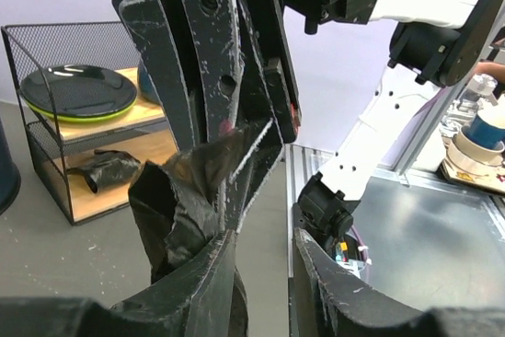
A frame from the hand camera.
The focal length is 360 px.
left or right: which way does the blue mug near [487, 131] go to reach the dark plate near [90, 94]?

left

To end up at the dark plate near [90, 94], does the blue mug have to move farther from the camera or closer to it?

closer

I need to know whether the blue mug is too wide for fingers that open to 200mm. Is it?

no

